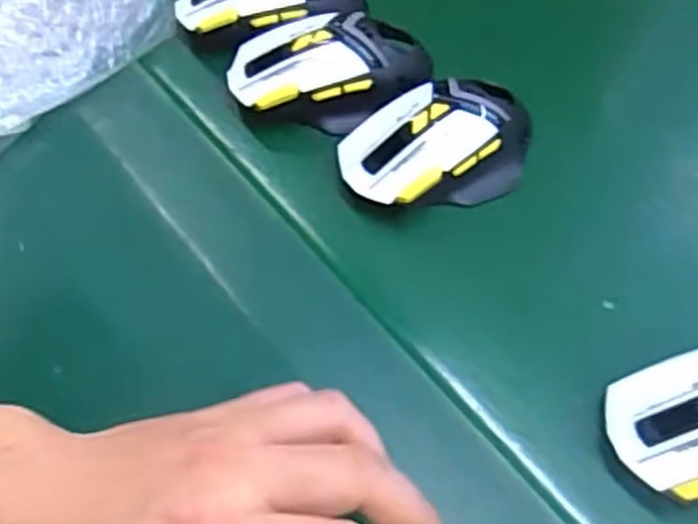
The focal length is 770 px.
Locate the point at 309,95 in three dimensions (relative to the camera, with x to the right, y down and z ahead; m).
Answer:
(-0.022, -0.094, 0.434)

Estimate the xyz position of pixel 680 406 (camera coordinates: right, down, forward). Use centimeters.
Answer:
(14.6, 6.4, 34.0)

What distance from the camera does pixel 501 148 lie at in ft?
1.39

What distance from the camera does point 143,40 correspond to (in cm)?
47.5

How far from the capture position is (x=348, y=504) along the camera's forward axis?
0.26 metres

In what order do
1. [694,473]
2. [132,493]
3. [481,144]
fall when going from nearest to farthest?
[132,493], [694,473], [481,144]

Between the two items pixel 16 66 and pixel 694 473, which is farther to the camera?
pixel 16 66

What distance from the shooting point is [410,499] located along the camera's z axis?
263 mm

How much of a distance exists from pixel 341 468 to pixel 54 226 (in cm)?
24.3

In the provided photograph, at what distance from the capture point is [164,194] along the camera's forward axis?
1.433 feet

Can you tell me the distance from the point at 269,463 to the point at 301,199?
0.20 metres

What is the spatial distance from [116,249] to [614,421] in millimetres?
270

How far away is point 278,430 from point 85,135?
0.823 feet

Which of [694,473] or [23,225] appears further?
[23,225]

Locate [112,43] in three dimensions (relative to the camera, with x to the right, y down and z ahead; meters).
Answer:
(-0.145, -0.134, 0.466)

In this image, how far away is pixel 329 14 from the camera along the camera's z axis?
0.46 metres

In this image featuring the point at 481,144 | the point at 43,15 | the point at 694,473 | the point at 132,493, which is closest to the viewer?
the point at 132,493

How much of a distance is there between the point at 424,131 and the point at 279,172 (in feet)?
0.30

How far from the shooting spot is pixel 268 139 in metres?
0.46

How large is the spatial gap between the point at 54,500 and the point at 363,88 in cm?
27.7

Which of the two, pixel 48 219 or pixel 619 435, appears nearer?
pixel 619 435

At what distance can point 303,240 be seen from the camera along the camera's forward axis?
0.42 metres

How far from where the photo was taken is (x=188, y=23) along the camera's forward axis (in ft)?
1.56
